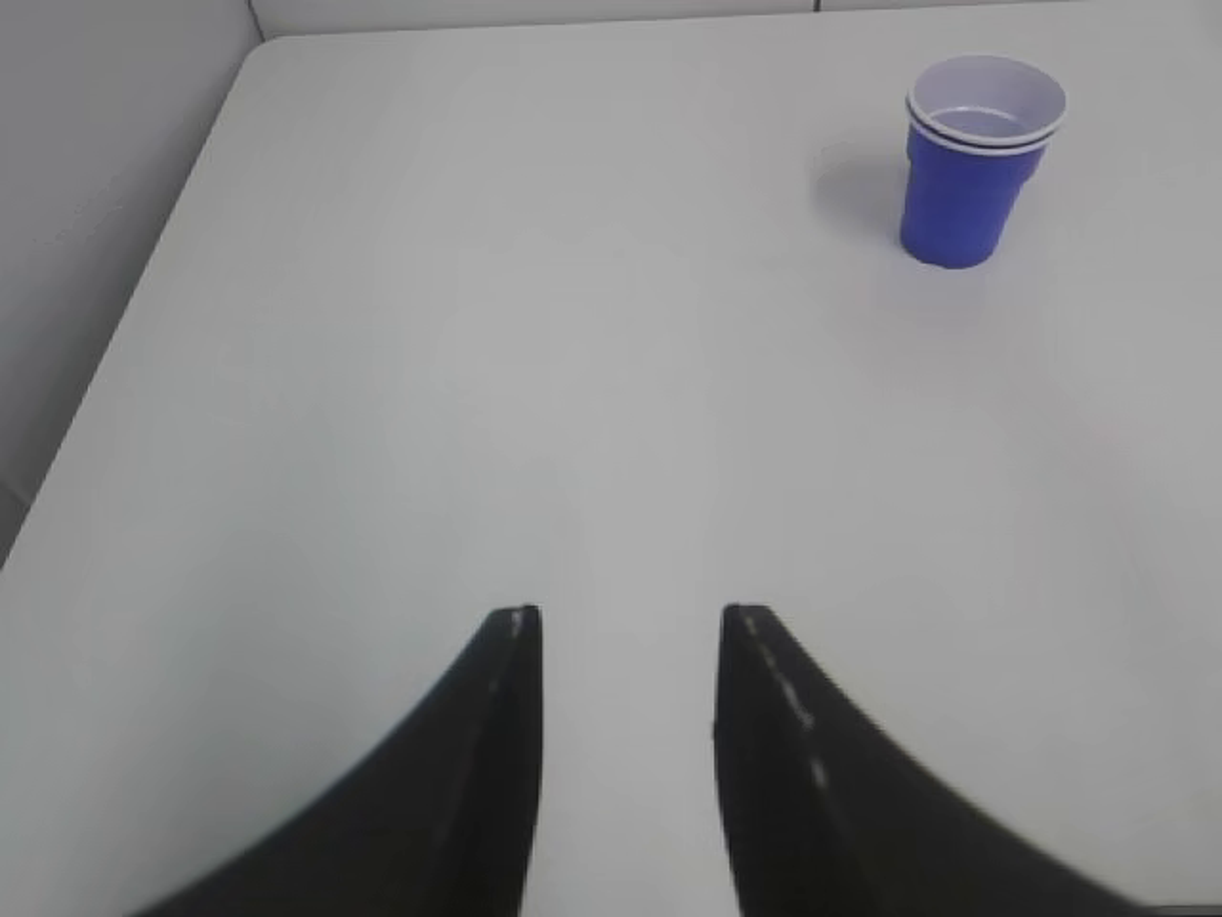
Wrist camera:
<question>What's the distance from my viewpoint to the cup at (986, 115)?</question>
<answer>48 cm, roughly.</answer>
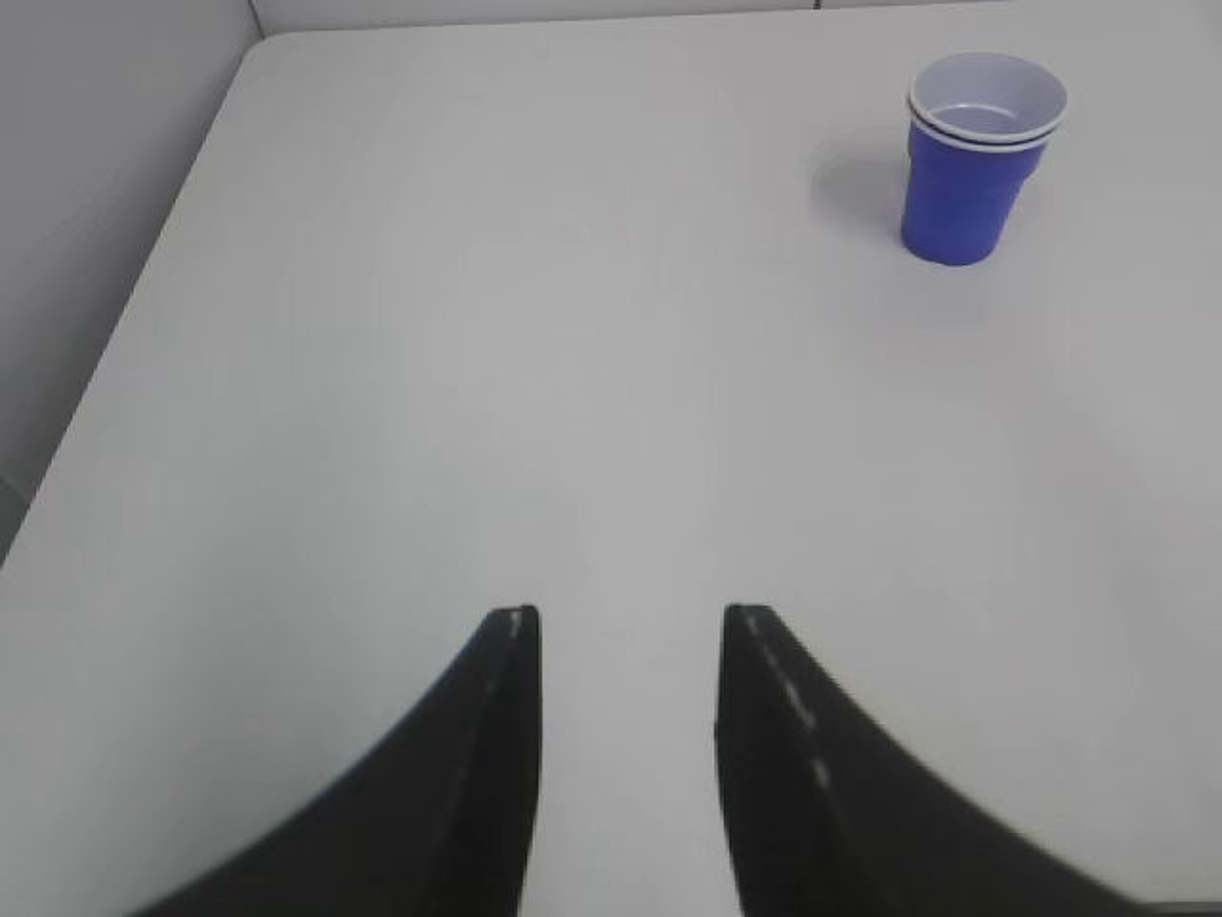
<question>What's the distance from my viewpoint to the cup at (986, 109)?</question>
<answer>48 cm, roughly.</answer>
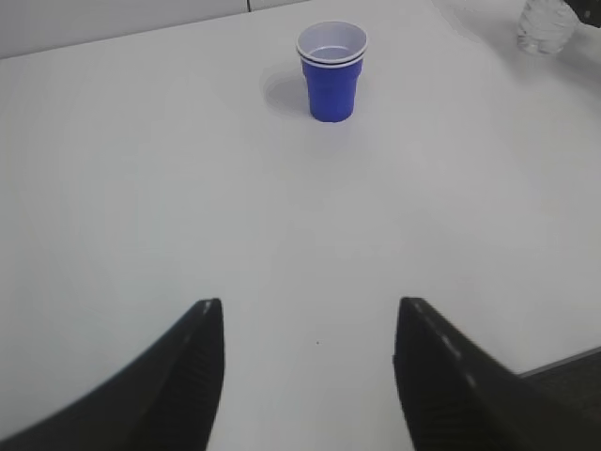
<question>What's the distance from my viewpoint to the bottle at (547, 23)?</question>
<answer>54 cm, roughly.</answer>
